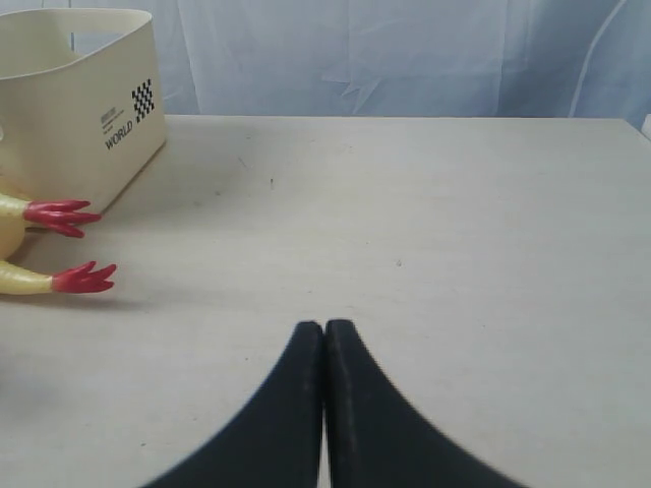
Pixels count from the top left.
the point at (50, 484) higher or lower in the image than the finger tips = lower
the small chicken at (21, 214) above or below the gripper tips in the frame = above
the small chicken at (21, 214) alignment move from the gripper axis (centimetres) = left 20.7, down 4.3
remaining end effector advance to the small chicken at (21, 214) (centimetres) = 23.0
